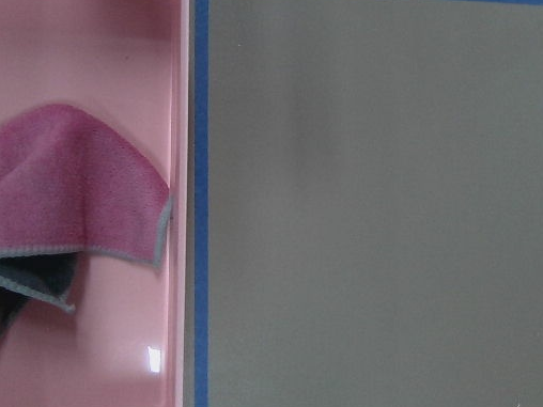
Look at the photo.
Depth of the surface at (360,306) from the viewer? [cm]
around 37.9 centimetres
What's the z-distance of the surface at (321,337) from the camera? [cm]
around 37.4 centimetres
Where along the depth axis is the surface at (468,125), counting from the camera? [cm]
around 39.4 centimetres
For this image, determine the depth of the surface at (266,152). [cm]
around 36.8 centimetres
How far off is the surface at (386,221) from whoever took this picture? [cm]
around 38.3 centimetres
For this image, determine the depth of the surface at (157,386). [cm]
around 35.4 centimetres
